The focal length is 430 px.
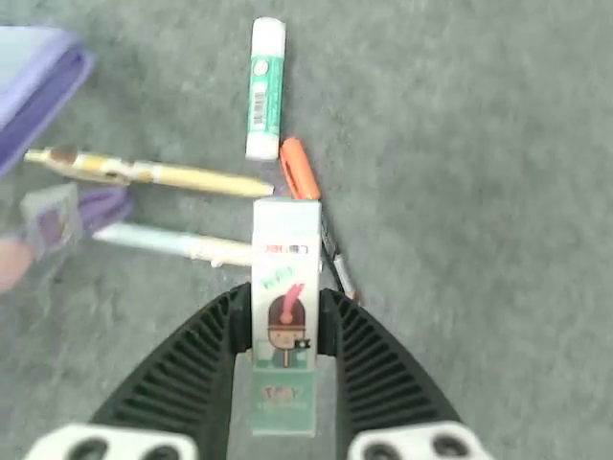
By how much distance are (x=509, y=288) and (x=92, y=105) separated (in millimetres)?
297

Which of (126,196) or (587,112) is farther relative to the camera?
(587,112)

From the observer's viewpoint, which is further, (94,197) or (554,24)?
(554,24)

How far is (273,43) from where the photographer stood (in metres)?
0.259

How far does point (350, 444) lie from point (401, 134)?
9.53 inches

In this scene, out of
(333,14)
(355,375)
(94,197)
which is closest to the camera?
(355,375)

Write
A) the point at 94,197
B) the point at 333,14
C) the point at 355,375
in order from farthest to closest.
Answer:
the point at 333,14 → the point at 94,197 → the point at 355,375

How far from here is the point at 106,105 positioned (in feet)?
0.868

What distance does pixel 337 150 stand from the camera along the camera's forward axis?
0.284 metres

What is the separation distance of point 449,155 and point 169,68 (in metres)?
0.190

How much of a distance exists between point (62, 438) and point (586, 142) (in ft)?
1.138

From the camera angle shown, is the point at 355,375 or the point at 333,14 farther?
the point at 333,14

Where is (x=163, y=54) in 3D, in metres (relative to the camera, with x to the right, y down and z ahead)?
(-0.095, -0.109, 0.268)

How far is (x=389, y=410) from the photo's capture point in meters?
0.084

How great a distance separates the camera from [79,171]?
0.852 ft

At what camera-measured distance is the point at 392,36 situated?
0.288m

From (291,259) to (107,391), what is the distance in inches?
8.45

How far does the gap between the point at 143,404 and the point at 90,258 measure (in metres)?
0.212

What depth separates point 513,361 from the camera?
0.997 ft

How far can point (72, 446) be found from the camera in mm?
68

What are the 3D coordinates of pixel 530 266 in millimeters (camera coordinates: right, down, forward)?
(150, 25, 304)

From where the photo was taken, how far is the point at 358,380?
9.1 cm

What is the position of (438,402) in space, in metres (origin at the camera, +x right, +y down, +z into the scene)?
(0.024, 0.034, 0.084)
